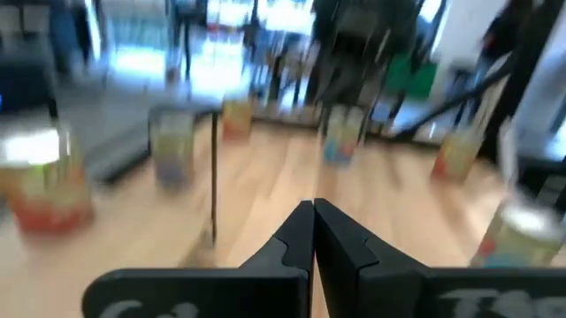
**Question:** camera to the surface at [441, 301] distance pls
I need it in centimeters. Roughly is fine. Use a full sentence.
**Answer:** The surface at [441, 301] lies at roughly 4 centimetres from the camera.

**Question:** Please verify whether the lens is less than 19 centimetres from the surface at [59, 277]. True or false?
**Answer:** false

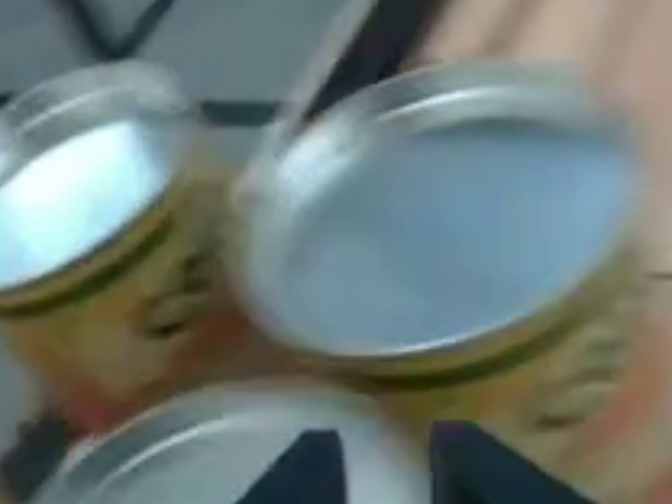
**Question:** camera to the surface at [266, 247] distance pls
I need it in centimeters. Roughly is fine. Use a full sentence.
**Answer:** The surface at [266, 247] lies at roughly 18 centimetres from the camera.

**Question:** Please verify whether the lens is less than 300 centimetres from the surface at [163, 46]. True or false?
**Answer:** true

